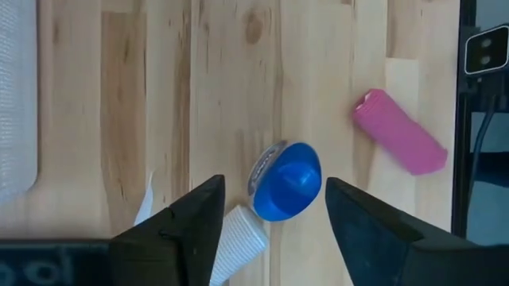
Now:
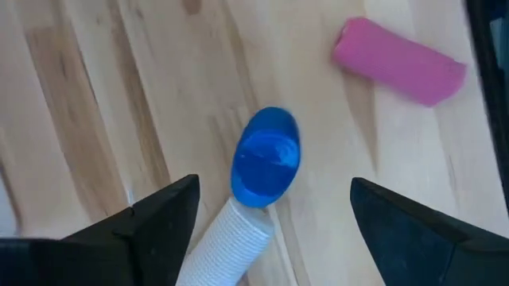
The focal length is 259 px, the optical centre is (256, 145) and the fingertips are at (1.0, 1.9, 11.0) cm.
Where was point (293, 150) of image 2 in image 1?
[314, 183]
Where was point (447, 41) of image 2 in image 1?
[438, 129]
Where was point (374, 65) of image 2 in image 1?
[381, 130]
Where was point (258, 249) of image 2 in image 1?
[253, 255]
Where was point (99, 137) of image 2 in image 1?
[137, 121]
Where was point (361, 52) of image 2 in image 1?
[375, 119]
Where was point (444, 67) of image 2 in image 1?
[433, 150]
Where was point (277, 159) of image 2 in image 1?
[301, 187]
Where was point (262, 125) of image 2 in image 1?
[296, 157]
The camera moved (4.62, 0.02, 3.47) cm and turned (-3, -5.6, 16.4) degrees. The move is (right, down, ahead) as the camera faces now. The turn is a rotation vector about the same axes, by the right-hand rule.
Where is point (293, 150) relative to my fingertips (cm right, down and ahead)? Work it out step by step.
Match in image 1: (314, 183)
Lens distortion: small
With the camera's turn undone = (314, 183) rotated by (3, 5.6, -16.4) degrees = (347, 148)
Parallax in x = 347 - 293 = 54 px
Pixels from centre = 347 - 256 = 91 px
Depth = (focal length * move right - pixels from centre * move ahead) / parallax = (259 * 4.62 - 91 * 3.47) / 54 = (1196.58 - 315.77) / 54 = 880.81 / 54 = 16.3 cm
Right of the camera = (x - centre x) * depth / focal length = (293 - 256) * 16.3 / 259 = 2.3 cm
Down from the camera = (y - centre y) * depth / focal length = (150 - 145) * 16.3 / 259 = 0.3 cm
From the fingertips = (right, down, depth) - fingertips = (2.3, 0.3, 16.3) - (1.0, 1.9, 11.0) = (1.3, -1.6, 5.3) cm
Between the fingers? no
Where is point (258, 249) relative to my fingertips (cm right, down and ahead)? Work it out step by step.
Match in image 1: (253, 255)
Lens distortion: small
With the camera's turn undone = (253, 255) rotated by (3, 5.6, -16.4) degrees = (307, 233)
Parallax in x = 307 - 258 = 49 px
Pixels from centre = 307 - 256 = 51 px
Depth = (focal length * move right - pixels from centre * move ahead) / parallax = (259 * 4.62 - 51 * 3.47) / 49 = (1196.58 - 176.97) / 49 = 1019.61 / 49 = 20.8 cm
Right of the camera = (x - centre x) * depth / focal length = (258 - 256) * 20.8 / 259 = 0.2 cm
Down from the camera = (y - centre y) * depth / focal length = (249 - 145) * 20.8 / 259 = 8.4 cm
From the fingertips = (right, down, depth) - fingertips = (0.2, 8.4, 20.8) - (1.0, 1.9, 11.0) = (-0.8, 6.5, 9.8) cm
Between the fingers? no
